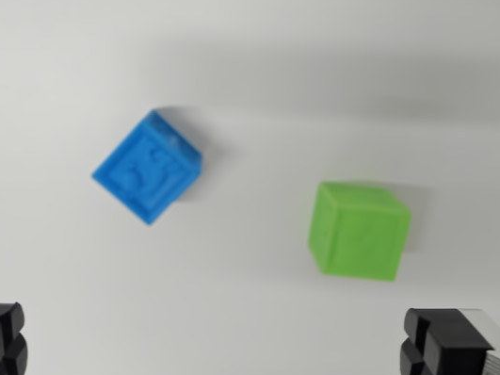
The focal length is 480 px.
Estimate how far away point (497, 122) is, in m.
0.369
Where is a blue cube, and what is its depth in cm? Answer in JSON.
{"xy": [154, 165], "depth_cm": 32.8}
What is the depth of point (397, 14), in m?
0.347
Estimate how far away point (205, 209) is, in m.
0.387
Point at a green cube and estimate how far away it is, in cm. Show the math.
Location: (360, 226)
Opposite edges: (311, 225), (406, 237)
Apparent size = sqrt((406 - 311)^2 + (237 - 225)^2) = 96 px
Physical size ≈ 7.1 cm
Distance = focal length * physical size / apparent size = 480 * 7.1 / 96 = 35.5 cm
